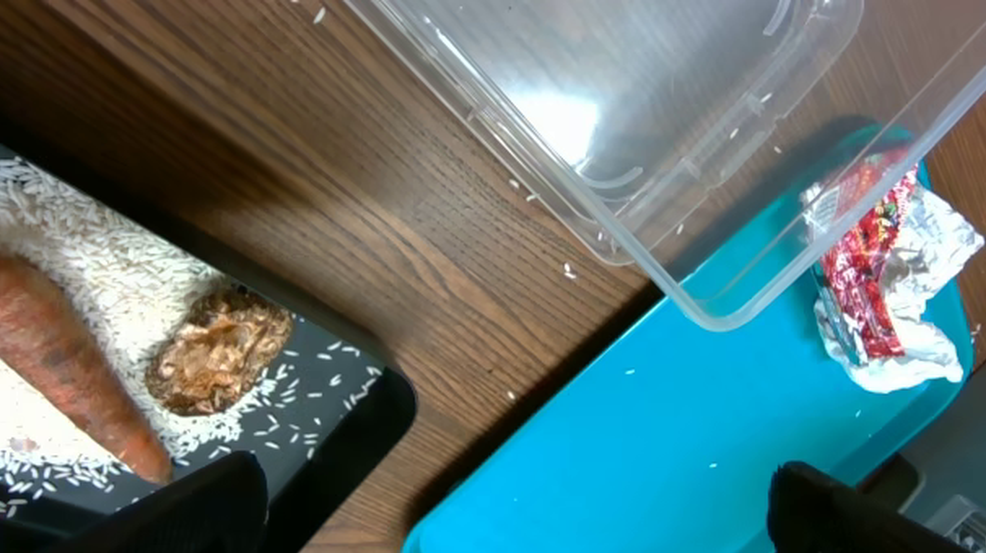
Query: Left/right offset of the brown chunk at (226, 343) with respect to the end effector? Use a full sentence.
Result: Compared with the fingertips, the brown chunk at (226, 343) sits off to the side by 0.120 metres left.
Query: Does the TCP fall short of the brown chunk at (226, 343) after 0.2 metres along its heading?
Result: no
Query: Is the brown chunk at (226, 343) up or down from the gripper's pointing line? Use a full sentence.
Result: For pointing at the brown chunk at (226, 343), the required vertical shift in gripper coordinates is down.
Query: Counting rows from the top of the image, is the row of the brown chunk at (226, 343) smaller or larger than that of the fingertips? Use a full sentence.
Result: The row number is smaller for the brown chunk at (226, 343).
